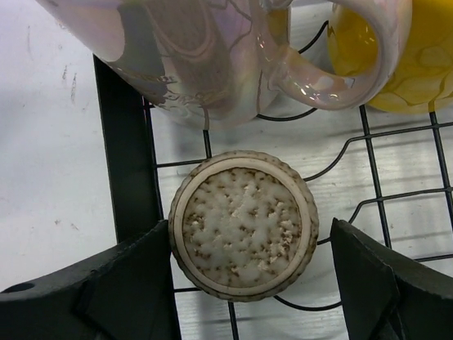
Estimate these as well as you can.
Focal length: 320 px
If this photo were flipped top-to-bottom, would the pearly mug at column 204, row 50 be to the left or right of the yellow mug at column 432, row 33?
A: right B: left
B
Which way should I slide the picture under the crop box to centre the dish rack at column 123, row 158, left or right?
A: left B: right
B
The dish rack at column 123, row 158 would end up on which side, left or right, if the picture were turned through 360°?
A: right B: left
B
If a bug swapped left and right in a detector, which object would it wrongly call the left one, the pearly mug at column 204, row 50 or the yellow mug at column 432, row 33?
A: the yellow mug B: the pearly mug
A
